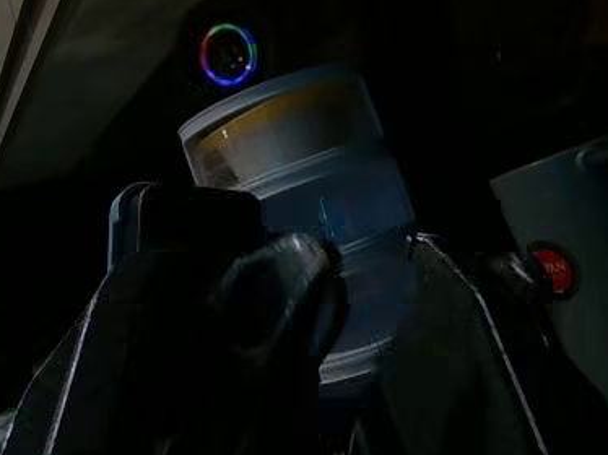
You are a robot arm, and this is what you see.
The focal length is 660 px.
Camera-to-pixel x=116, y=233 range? 6.3 inches
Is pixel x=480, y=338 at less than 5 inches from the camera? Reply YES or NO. YES
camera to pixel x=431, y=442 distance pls 3.6 inches
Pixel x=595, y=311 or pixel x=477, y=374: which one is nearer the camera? pixel x=477, y=374
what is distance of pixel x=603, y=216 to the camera 19.1 inches
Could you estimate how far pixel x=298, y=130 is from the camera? 26.5 inches
